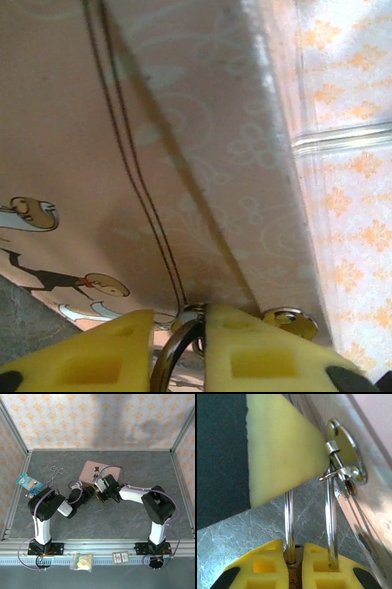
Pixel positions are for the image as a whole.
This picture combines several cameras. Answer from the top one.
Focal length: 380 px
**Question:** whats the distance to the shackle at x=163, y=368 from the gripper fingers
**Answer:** Around 0.6 in to the shackle at x=163, y=368.

